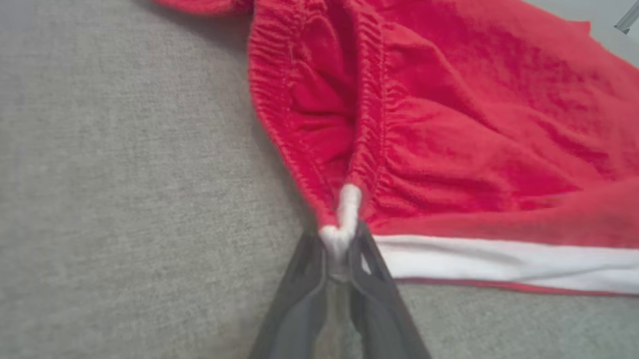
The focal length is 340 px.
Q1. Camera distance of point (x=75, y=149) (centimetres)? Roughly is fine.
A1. 11

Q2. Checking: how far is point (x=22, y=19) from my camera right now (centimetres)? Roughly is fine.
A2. 14

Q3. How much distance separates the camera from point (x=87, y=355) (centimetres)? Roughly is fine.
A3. 8

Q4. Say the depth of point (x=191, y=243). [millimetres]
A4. 96

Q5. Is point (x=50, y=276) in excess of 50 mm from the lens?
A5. yes

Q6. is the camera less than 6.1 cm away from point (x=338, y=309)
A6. no

